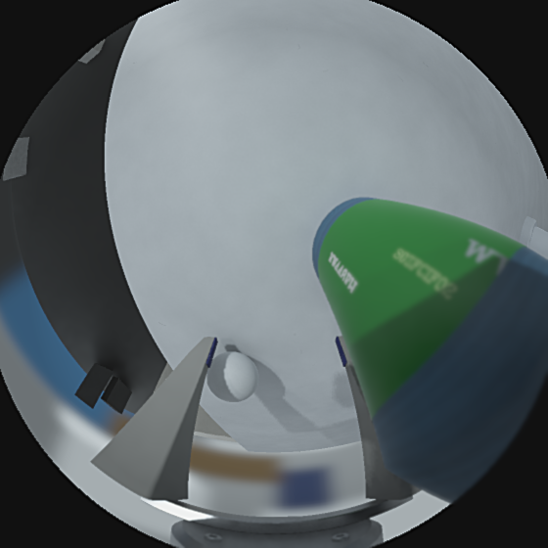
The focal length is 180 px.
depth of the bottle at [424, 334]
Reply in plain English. The bottle at [424, 334] is at a depth of 1.9 centimetres.
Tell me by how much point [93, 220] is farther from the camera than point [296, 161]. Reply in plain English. In this image, point [93, 220] is behind point [296, 161] by roughly 65.7 centimetres.
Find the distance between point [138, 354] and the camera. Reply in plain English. The distance between the lens and point [138, 354] is 129.1 centimetres.
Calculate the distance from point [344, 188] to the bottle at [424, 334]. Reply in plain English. The distance from point [344, 188] to the bottle at [424, 334] is 7.9 centimetres.
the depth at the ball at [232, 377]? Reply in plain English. The ball at [232, 377] appears at a camera distance of 9.8 centimetres.
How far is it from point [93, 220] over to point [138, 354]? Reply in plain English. Measured in 3D, the distance from point [93, 220] to point [138, 354] is 128.2 centimetres.
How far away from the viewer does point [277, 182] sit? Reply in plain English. The camera depth at point [277, 182] is 7.8 centimetres.
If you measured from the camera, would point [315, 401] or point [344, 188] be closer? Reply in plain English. Between point [315, 401] and point [344, 188], the one more in the foreground is point [344, 188].
